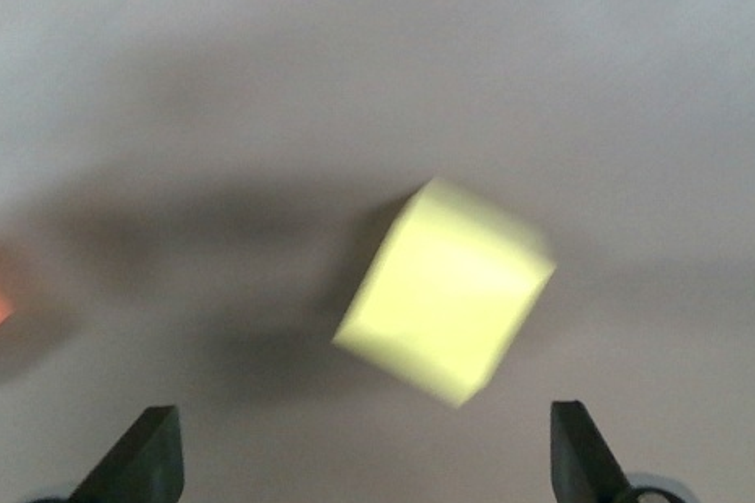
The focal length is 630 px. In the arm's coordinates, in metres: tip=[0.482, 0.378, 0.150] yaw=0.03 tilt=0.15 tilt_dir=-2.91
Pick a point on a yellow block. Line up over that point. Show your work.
Yellow block: pixel (455, 281)
Going straight down, the gripper lands at: (410, 306)
Offset right in the image ≈ 0.017 m
Offset up in the image ≈ 0.010 m
Image right, in the arm's axes = (cos(yaw), sin(yaw)) = (cos(0.03), sin(0.03)) = (1.000, 0.030)
Image up, in the arm's axes = (-sin(yaw), cos(yaw)) = (-0.030, 1.000)
Move = offset right · image right + offset up · image up = 0.017 · (1.000, 0.030) + 0.010 · (-0.030, 1.000) = (0.017, 0.011) m
New position = tip + move = (0.482, 0.378) + (0.017, 0.011) = (0.499, 0.389) m
Length of the move = √(0.017² + 0.011²) = 0.02025 m
Lined up to begin with (within 0.02 m)? 0.02025 ≥ 0.02, so no
